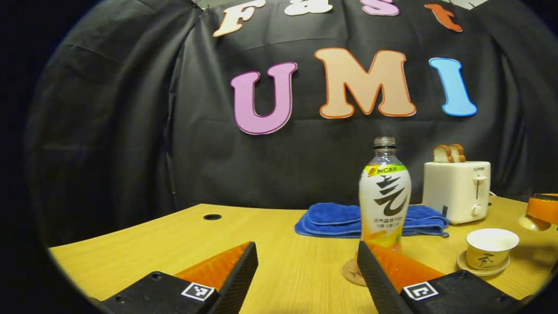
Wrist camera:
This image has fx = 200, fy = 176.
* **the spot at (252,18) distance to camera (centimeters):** 84.2
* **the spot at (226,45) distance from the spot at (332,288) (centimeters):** 116.7
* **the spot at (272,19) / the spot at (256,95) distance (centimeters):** 53.2
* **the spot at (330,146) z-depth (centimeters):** 69.3
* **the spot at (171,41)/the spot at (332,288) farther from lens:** spot at (171,41)
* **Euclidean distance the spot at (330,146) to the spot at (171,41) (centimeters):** 106.8
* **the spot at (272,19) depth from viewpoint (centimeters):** 79.6
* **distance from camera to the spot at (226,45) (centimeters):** 87.4
